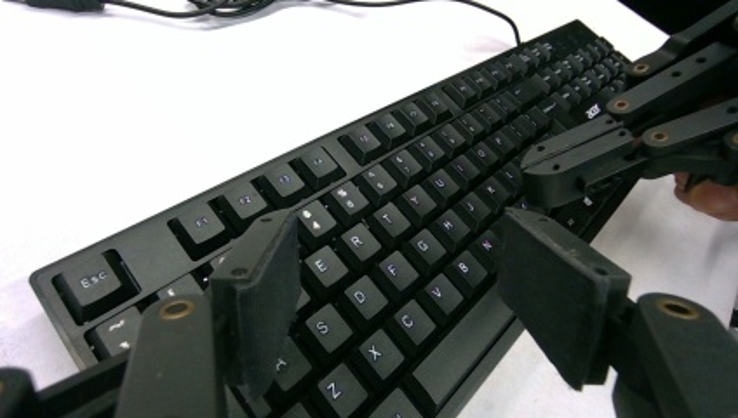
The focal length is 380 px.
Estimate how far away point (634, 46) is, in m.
0.398
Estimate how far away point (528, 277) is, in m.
0.090
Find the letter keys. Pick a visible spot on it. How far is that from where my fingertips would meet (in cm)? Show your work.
Where the fingertips would meet: at (401, 234), depth ≈ 11.4 cm
Letter keys: at (394, 272), depth ≈ 15.5 cm
Ahead = object depth − fingertip depth = 15.5 − 11.4 = 4.1 cm
Right of the fingertips ≈ 0.1 cm
Down from the fingertips ≈ 1.9 cm
Straight-line distance = √(ahead² + right² + down²) = √(4.1² + 0.1² + 1.9²) = 4.5 cm
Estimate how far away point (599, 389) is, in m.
0.177
